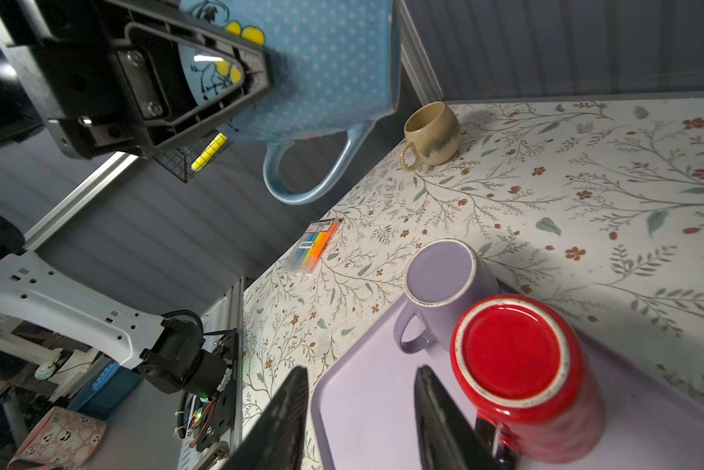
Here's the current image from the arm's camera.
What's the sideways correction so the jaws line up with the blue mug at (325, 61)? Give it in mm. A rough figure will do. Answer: 15 millimetres left
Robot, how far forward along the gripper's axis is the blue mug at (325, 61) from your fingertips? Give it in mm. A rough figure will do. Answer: 83 millimetres
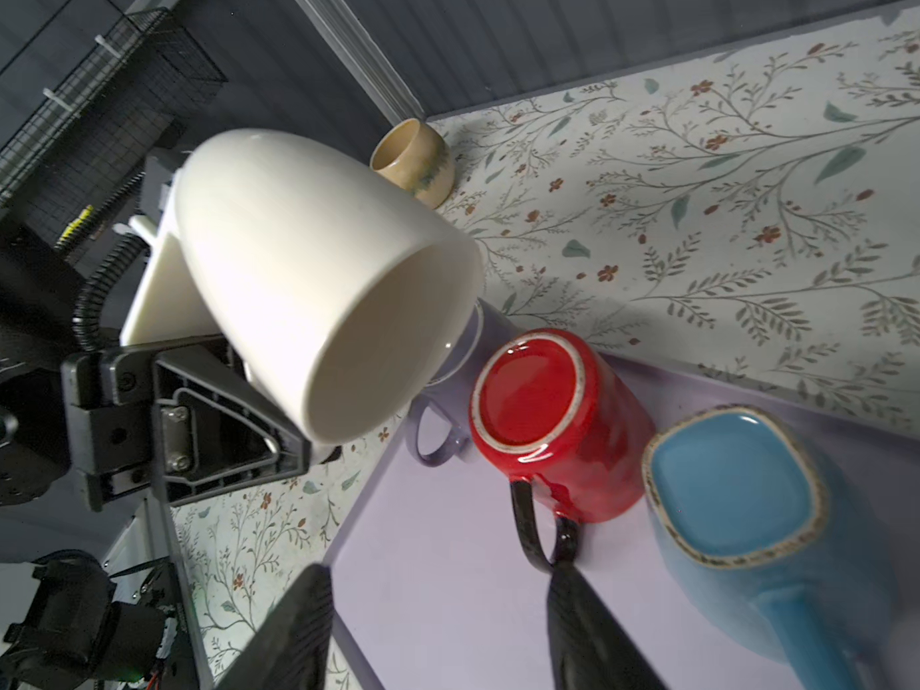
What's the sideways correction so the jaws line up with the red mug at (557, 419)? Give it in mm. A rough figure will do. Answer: 61 millimetres right
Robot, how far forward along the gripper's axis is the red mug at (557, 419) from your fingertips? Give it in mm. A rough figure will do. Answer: 120 millimetres
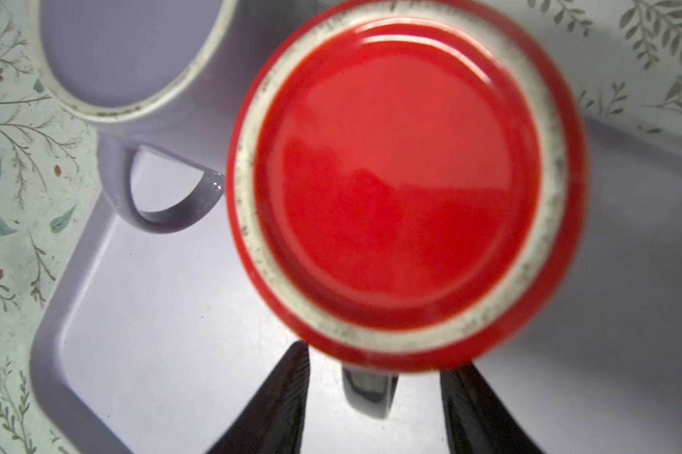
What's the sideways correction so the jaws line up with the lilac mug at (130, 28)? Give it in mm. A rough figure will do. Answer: 67 millimetres left
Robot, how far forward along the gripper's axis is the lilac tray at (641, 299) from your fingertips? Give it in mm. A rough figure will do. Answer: 25 millimetres
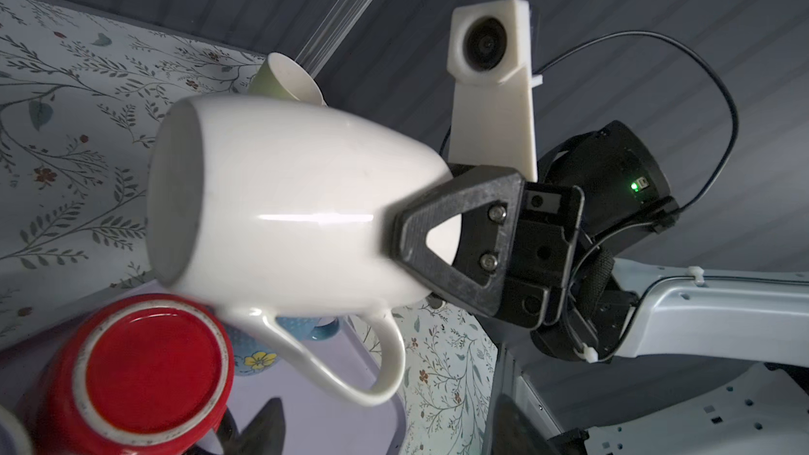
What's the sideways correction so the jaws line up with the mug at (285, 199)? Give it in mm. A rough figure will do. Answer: 27 millimetres left
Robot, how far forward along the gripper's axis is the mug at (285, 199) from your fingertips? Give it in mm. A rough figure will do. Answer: 21 millimetres
